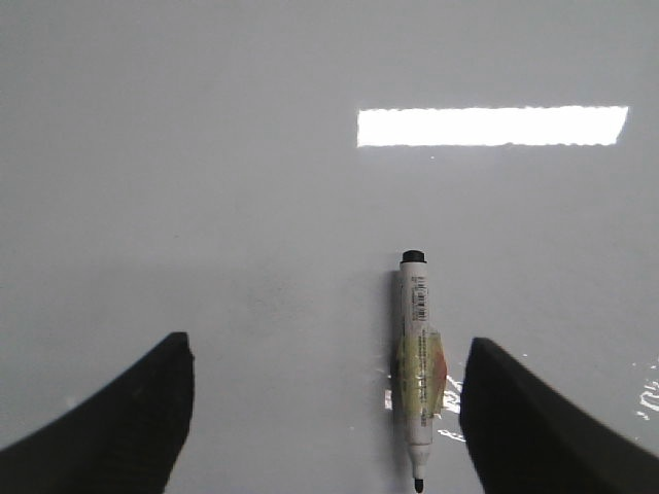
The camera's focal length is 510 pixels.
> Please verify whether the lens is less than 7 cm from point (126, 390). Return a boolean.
False
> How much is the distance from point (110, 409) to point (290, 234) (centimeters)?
24.8 cm.
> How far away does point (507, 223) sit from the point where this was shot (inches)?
13.1 in.
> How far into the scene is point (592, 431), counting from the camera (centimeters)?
7.9 cm.
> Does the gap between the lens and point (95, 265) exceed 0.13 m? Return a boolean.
True
